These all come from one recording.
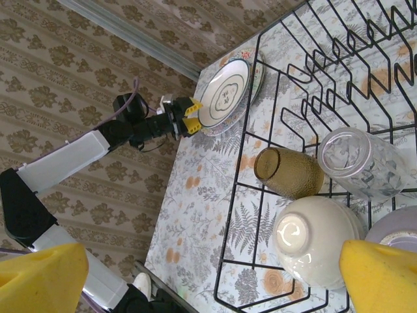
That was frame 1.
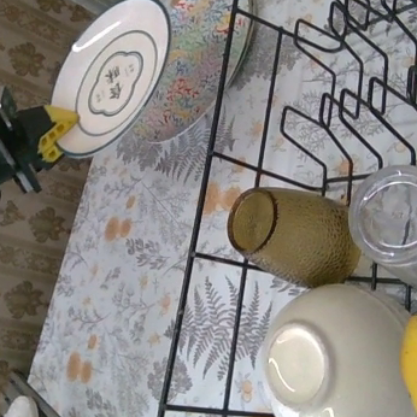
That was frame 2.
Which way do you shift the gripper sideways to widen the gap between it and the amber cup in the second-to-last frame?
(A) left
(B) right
A
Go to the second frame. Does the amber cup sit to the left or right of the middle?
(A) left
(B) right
B
